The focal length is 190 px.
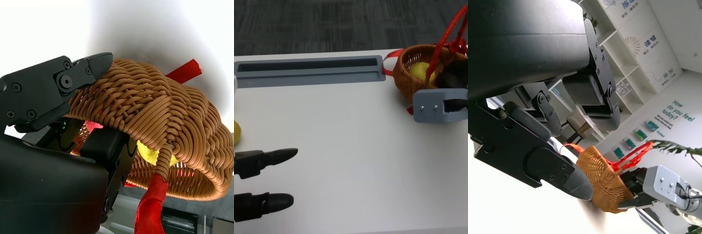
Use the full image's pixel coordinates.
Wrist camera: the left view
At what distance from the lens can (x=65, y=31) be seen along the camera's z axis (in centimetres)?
22.1

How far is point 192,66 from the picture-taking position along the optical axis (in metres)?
0.21

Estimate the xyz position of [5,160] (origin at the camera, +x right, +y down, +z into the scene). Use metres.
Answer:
(-0.032, 0.013, 0.054)

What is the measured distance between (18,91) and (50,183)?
4.0 centimetres

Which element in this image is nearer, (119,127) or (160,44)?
(119,127)

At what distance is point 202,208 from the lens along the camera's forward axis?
2.06 metres

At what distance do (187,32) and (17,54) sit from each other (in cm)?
23.2

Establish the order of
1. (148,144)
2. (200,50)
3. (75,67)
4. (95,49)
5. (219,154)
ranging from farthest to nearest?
(95,49) → (200,50) → (219,154) → (148,144) → (75,67)

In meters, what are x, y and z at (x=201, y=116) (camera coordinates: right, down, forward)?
(0.067, 0.000, 0.154)

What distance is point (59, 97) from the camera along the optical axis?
9.2 centimetres

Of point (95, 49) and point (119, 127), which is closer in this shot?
point (119, 127)

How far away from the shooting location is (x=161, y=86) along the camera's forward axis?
143 millimetres

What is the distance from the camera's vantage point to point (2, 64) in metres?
0.30

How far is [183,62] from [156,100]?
101 millimetres

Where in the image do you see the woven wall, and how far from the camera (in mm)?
(170, 121), 135 mm

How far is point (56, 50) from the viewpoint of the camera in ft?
0.81

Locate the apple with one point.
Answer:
(149, 152)

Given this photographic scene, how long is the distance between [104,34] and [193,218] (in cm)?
254.6

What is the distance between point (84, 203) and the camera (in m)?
0.07
